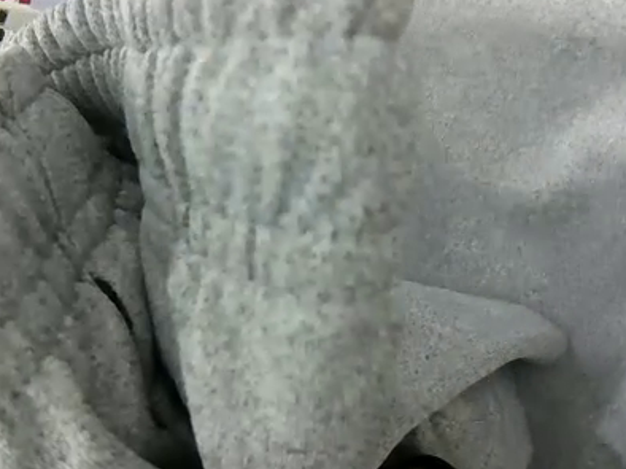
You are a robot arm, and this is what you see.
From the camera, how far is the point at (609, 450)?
5.1 in
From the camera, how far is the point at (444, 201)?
7.3 in
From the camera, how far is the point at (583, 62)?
5.7 in
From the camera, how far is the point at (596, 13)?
5.5 in
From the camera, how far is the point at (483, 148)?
6.8 in
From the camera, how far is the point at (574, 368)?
5.6 in
